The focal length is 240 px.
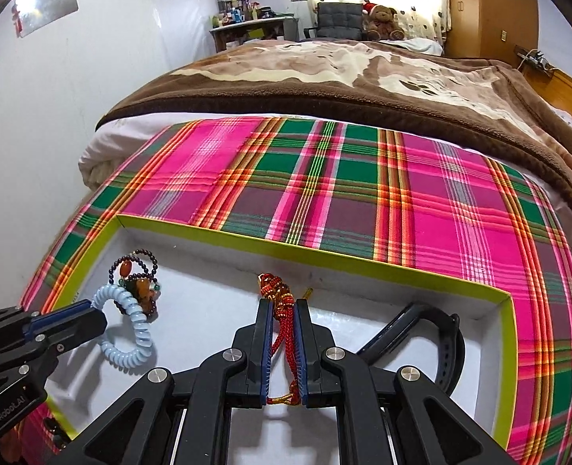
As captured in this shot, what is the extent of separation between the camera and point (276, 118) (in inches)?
11.49

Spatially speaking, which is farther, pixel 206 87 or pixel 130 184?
pixel 206 87

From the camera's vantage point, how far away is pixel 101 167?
20.98 inches

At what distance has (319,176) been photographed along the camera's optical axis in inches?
8.26

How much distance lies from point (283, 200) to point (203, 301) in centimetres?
10.0

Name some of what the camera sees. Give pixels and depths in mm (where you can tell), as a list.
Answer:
- black watch band [448, 337]
- brown blanket [361, 84]: 528 mm

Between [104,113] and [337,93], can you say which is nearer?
[337,93]

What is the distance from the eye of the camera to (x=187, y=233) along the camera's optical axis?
0.469 ft

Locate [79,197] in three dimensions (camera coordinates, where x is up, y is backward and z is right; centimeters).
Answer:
(22.7, -101.9, -119.0)

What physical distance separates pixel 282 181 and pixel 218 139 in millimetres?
122

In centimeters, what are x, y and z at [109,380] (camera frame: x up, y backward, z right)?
(-9.4, -10.4, -11.5)

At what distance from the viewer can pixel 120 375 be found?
4.24 inches

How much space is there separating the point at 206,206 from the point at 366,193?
13.3 centimetres

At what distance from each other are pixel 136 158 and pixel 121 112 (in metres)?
0.402

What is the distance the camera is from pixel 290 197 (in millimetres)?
195

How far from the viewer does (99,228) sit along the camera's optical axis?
0.200 m

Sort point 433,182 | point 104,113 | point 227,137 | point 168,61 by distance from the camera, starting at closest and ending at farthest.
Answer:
point 433,182, point 227,137, point 104,113, point 168,61

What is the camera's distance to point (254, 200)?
0.197 metres
